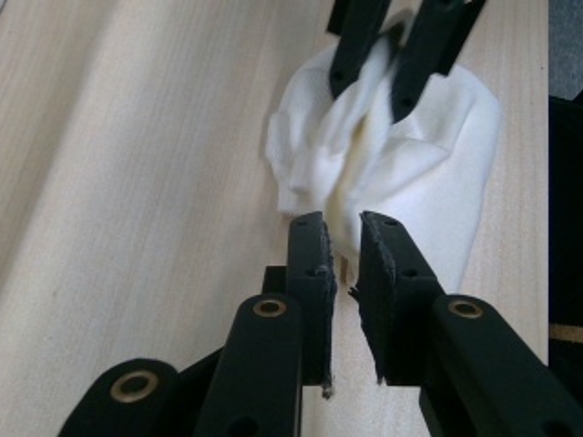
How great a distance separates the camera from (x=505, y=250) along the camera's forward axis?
0.15 meters

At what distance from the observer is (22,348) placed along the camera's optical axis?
0.410 ft

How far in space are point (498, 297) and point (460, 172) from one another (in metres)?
0.05

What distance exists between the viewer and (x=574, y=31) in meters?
1.00

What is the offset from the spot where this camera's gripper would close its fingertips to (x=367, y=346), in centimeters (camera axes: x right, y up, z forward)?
(1.1, -3.6, 2.0)

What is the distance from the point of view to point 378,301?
80 millimetres

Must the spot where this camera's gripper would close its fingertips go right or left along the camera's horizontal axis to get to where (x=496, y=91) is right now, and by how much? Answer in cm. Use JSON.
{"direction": "right", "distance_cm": 7.4}

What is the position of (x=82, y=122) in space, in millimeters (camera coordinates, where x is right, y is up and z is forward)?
(-75, 35, 146)

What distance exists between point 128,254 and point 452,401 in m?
0.11

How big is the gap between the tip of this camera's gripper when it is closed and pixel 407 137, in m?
0.04

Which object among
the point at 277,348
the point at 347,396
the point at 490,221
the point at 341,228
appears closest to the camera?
the point at 277,348

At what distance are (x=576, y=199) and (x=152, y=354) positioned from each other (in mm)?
279

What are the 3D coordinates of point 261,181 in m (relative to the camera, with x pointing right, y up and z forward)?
(-0.011, 0.014, 0.146)

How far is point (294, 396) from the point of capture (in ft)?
0.16

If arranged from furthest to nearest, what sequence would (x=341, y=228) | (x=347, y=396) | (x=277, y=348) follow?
(x=347, y=396) → (x=341, y=228) → (x=277, y=348)

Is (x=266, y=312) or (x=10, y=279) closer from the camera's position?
(x=266, y=312)

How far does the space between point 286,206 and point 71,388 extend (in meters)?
0.09

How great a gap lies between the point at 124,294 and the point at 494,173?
0.14 metres

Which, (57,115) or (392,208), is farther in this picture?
(57,115)

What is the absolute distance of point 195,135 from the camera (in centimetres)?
14.8

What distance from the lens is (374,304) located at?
0.272ft

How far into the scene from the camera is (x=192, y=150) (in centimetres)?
14.7

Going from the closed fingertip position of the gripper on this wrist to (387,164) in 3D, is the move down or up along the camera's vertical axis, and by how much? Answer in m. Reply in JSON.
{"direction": "up", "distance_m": 0.022}

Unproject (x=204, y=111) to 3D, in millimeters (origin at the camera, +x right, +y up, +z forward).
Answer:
(-33, 40, 151)

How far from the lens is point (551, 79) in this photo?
0.96 metres

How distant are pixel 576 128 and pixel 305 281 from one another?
0.983ft

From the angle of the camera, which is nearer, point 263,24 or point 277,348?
point 277,348
